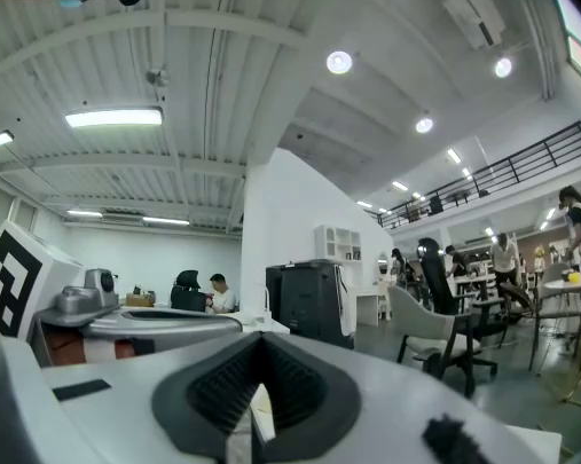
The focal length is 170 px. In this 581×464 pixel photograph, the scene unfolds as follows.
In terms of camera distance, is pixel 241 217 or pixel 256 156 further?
pixel 241 217

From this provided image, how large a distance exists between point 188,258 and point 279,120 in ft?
13.17

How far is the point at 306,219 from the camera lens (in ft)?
10.62

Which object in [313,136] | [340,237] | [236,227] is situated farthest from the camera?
[313,136]

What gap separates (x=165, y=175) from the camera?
2.48m

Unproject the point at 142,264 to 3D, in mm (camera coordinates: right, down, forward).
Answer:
(-3791, 776, 3432)

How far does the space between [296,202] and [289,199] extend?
0.491 ft

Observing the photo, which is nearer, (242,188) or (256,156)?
(256,156)

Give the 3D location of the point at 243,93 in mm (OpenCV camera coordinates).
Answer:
(-419, -1389, 1436)

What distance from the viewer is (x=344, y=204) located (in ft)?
12.81

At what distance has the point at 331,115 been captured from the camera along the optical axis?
203.43 inches

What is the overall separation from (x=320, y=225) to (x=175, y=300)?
2716 millimetres

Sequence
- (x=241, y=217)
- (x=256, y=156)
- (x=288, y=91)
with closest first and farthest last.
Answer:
1. (x=288, y=91)
2. (x=256, y=156)
3. (x=241, y=217)

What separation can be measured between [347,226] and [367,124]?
431.8 cm

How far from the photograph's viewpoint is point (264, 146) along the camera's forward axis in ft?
6.25

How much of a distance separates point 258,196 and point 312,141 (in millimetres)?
5307

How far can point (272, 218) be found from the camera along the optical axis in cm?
281.9

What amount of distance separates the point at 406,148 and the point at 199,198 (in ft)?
23.17

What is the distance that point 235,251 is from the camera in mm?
4806

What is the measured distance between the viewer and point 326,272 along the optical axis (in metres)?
1.61

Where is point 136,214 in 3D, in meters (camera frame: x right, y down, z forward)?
(-3.869, -0.524, 3.383)

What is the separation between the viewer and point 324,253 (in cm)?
300.5

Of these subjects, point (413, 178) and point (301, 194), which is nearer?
point (301, 194)
